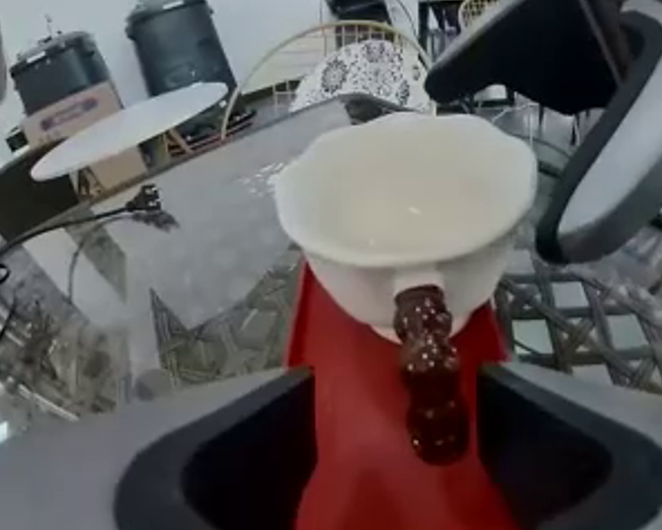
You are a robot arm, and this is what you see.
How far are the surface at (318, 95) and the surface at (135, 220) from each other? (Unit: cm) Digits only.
65.1
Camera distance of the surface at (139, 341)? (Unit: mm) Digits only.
232
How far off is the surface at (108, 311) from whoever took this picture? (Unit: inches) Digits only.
10.2
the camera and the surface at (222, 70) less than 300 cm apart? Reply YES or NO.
YES
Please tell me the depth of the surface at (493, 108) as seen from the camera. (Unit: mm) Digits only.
1928
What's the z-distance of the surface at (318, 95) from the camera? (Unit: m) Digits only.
0.830
